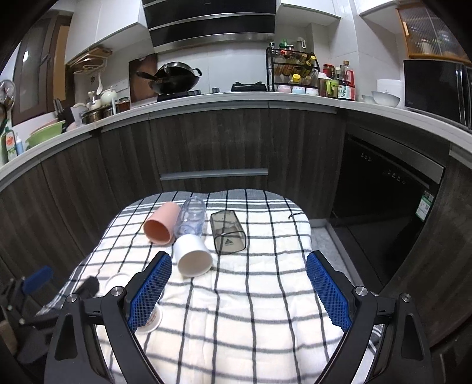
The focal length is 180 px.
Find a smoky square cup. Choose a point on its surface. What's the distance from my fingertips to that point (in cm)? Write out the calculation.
Where the fingertips would meet: pixel (240, 253), depth ≈ 12.9 cm
Smoky square cup: pixel (227, 232), depth ≈ 39.9 cm
Ahead = object depth - fingertip depth = 39.9 - 12.9 = 27.0 cm
Right of the fingertips ≈ -2.5 cm
Down from the fingertips ≈ 2.8 cm
Distance = √(ahead² + right² + down²) = √(27.0² + (-2.5)² + 2.8²) = 27.3 cm
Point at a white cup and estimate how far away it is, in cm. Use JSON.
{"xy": [193, 255], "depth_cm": 30.7}
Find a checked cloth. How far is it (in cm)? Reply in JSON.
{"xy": [251, 295], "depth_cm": 28.9}
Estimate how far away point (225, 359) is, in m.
0.189
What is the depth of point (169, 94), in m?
0.904
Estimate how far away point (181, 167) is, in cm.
91.7
